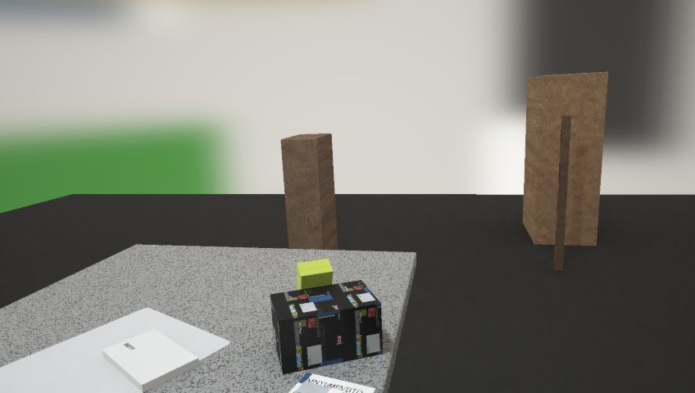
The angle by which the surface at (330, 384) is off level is 0°.
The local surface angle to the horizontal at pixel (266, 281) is 0°.
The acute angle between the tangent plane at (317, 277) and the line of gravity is 19°.
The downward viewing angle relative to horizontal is 12°.
